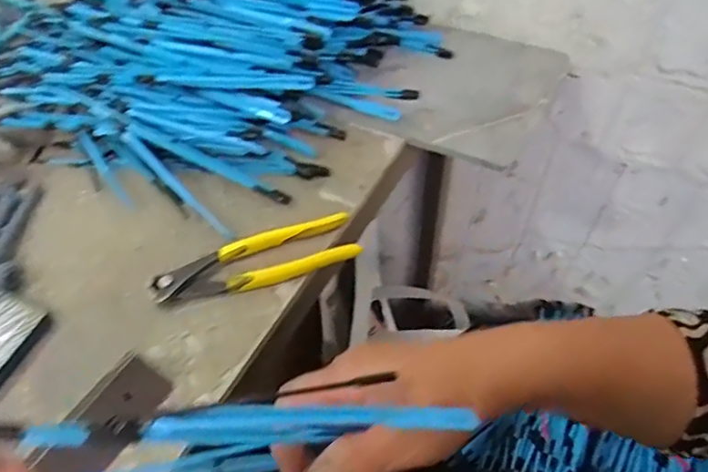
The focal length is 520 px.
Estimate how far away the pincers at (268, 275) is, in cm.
41.4
